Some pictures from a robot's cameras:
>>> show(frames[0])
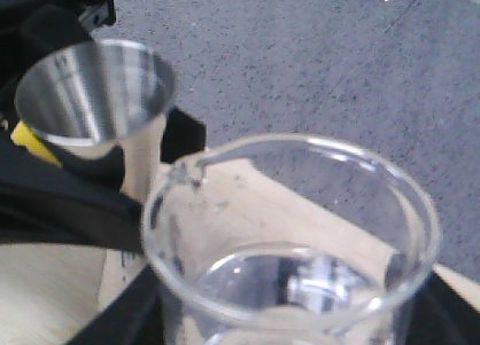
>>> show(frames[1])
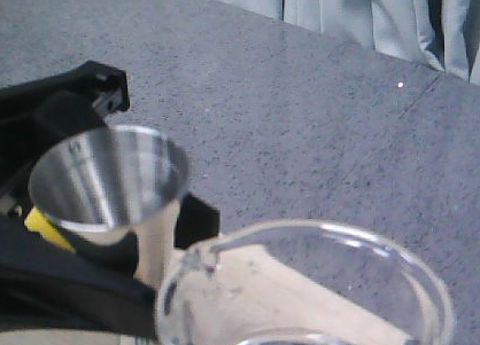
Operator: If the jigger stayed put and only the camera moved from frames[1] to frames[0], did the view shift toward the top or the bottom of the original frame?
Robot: The bottom.
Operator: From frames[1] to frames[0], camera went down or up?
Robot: Down.
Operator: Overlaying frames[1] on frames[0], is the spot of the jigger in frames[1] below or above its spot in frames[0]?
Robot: Below.
